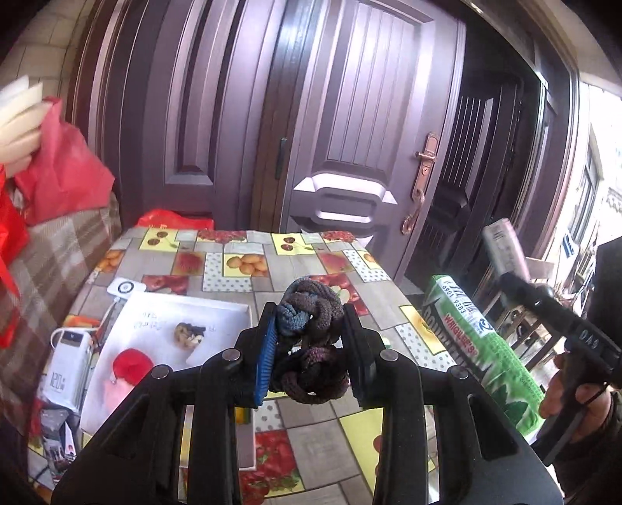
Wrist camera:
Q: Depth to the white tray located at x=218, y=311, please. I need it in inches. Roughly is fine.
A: 17
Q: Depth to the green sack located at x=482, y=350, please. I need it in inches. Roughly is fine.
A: 20
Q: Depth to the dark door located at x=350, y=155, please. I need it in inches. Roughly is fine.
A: 37
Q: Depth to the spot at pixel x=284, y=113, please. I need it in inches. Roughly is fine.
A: 27
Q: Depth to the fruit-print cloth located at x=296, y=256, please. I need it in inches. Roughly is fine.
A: 28
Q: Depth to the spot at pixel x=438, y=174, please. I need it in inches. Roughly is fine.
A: 41
